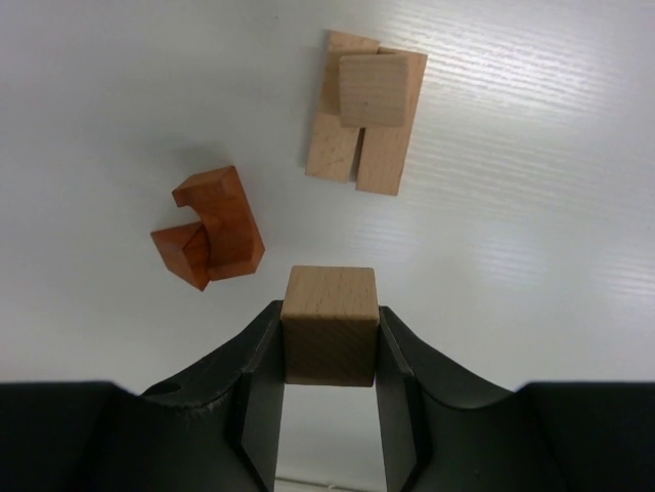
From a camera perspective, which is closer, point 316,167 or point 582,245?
point 316,167

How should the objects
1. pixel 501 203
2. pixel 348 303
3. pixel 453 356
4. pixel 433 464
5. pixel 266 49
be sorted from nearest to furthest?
pixel 433 464 → pixel 348 303 → pixel 266 49 → pixel 501 203 → pixel 453 356

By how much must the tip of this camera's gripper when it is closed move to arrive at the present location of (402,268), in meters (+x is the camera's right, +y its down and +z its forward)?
(0.048, -0.010, 0.120)

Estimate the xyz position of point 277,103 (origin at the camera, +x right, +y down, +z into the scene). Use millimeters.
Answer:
(-32, -82, 224)

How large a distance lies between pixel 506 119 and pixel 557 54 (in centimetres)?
3.8

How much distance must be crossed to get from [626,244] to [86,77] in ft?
1.109

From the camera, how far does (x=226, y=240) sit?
247 millimetres

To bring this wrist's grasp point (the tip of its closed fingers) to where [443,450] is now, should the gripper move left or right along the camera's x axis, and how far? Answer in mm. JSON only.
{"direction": "right", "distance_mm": 17}

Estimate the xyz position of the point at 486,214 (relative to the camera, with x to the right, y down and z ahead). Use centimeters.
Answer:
(9.4, -2.2, 24.8)

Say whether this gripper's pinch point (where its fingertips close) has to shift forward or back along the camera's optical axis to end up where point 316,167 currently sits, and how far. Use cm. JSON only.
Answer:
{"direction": "forward", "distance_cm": 7.7}

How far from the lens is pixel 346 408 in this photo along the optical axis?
0.331 meters

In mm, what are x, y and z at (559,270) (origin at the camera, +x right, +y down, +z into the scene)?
(148, 13, 263)

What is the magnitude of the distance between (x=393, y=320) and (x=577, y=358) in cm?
24.9

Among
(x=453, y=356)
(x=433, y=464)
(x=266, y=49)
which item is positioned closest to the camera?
(x=433, y=464)

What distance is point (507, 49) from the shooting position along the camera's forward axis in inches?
8.10

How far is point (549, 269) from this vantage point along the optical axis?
26.4 centimetres

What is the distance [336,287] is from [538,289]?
19.8 centimetres

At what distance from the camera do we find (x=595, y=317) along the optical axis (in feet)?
0.916

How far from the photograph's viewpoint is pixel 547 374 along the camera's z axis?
305mm

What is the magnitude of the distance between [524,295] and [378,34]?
0.191 metres

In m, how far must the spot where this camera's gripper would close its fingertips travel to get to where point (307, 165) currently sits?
0.104

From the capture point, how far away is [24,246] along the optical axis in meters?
0.275

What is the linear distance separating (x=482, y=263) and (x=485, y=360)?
0.084 meters

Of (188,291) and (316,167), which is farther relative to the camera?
(188,291)

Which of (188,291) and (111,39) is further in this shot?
(188,291)

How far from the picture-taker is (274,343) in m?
0.112

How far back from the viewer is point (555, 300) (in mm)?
275
